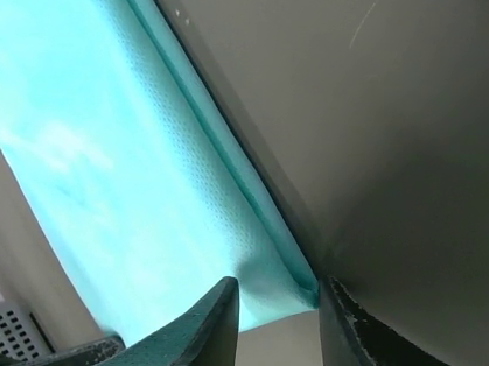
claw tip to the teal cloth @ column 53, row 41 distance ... 13 cm
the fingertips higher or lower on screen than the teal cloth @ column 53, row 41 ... lower
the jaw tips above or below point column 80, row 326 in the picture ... above
